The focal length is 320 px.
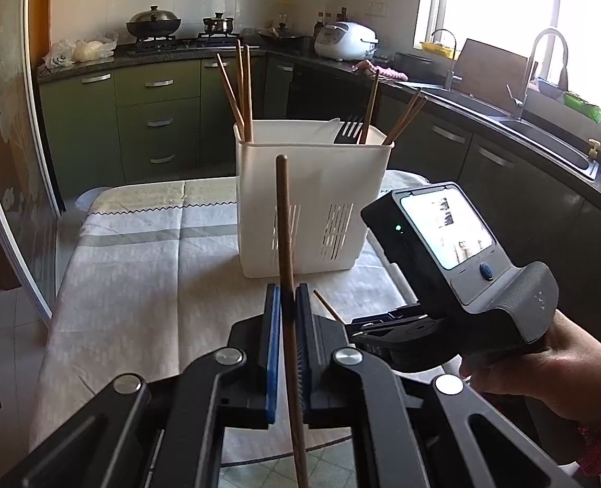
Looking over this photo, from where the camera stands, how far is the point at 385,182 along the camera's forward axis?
56.5cm

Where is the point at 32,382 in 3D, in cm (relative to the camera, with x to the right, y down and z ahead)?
(-89.8, 50.6, 73.7)

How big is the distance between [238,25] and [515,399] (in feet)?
7.920

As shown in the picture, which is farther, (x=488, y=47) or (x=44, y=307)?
(x=488, y=47)

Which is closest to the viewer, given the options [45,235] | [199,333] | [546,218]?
[199,333]

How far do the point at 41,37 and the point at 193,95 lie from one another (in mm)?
1038

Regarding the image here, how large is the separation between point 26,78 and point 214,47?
1.021 meters

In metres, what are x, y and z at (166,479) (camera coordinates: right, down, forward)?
(-0.023, 0.044, 0.043)

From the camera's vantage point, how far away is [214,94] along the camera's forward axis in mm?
1587

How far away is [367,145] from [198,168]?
1.742m

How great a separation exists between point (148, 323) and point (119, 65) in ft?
4.887

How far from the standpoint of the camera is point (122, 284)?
31.1cm

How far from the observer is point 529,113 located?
1046 mm

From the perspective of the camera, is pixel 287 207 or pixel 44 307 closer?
pixel 287 207

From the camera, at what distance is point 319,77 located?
130.9 centimetres

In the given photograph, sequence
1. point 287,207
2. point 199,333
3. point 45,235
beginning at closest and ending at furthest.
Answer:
point 287,207 < point 199,333 < point 45,235

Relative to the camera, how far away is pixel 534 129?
0.948 m

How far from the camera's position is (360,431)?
0.062 metres

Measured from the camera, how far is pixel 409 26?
137.7 centimetres

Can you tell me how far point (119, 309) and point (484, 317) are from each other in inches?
12.26

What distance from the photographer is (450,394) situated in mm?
66

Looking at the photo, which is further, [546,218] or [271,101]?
[271,101]

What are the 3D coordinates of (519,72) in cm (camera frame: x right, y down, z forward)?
(93.9, -69.0, 98.0)
